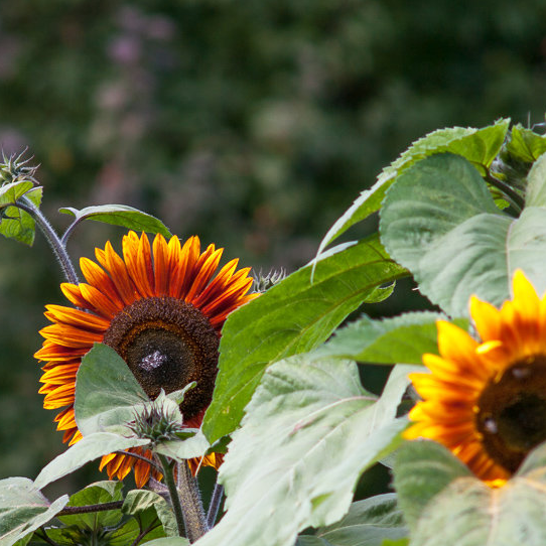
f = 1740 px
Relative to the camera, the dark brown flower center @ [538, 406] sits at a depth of 87 cm.
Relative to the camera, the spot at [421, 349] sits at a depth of 88 cm.
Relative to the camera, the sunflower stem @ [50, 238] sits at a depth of 127 cm.
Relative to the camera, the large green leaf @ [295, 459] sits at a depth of 93 cm.
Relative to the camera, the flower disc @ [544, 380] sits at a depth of 87 cm.
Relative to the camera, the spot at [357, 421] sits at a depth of 96 cm.
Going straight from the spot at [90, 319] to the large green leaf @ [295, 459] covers 46 cm.
